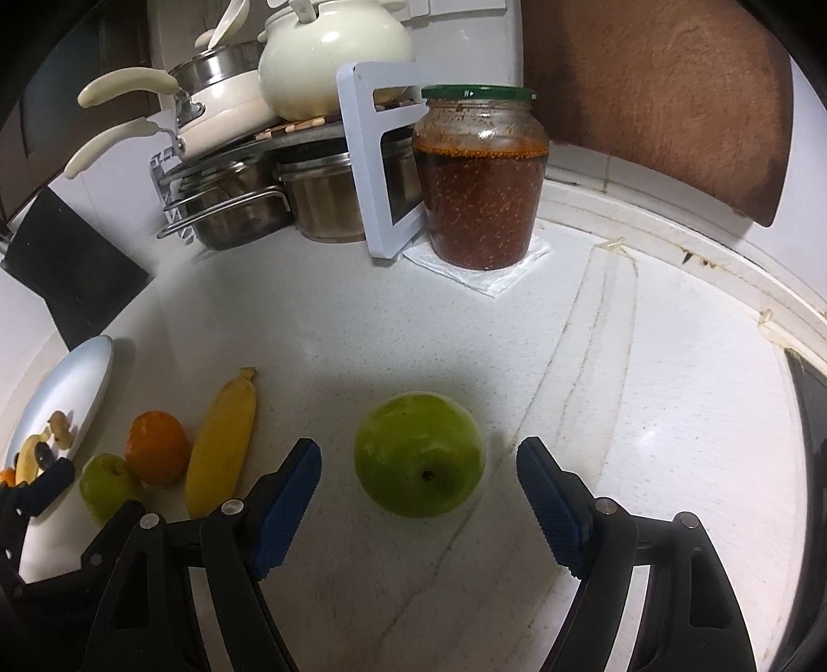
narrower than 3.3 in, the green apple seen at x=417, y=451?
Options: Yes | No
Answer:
Yes
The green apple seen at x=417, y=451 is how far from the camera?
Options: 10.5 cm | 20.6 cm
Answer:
10.5 cm
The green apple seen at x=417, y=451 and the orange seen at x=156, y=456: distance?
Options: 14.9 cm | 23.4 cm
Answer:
14.9 cm
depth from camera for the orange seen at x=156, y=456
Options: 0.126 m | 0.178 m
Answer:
0.126 m
